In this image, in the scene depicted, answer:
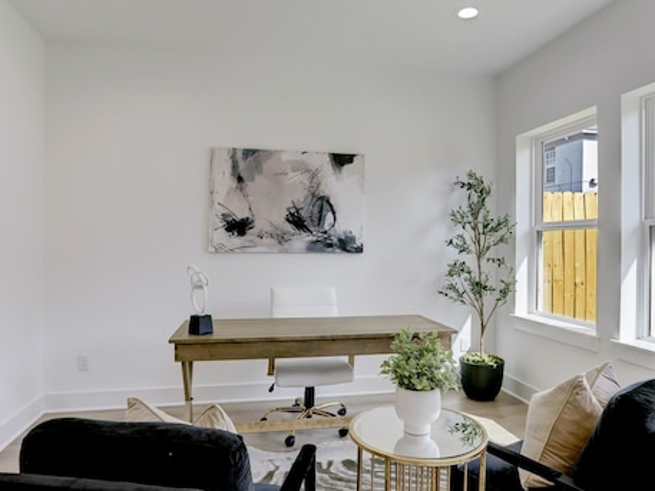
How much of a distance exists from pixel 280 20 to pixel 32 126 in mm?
1880

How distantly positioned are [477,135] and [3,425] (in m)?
4.14

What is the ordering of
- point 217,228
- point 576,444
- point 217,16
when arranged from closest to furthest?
point 576,444
point 217,16
point 217,228

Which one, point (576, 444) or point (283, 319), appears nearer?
point (576, 444)

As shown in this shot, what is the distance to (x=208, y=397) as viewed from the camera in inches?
146

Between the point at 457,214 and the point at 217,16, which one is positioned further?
the point at 457,214

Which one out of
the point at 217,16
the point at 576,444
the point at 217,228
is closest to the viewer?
the point at 576,444

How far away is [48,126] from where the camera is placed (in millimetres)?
3545

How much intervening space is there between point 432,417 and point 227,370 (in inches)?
95.8

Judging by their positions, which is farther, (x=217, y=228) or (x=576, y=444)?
(x=217, y=228)

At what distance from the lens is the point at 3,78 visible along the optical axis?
296 cm

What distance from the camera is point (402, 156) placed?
160 inches

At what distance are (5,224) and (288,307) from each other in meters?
1.88

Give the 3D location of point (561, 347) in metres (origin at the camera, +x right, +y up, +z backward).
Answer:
(1.70, -0.74, -3.44)

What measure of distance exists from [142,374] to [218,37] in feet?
8.48

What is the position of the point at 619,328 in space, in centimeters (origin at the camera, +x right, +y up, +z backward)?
(181, -51, -291)

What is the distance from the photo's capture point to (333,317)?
11.2ft

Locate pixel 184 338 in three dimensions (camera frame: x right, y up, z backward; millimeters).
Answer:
(-797, -520, -2665)

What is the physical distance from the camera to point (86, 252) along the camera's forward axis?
142 inches

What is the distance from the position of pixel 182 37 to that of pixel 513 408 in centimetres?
371

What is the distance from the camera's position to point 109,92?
11.9ft

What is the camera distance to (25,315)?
10.7 ft

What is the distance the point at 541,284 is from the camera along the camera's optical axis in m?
3.93
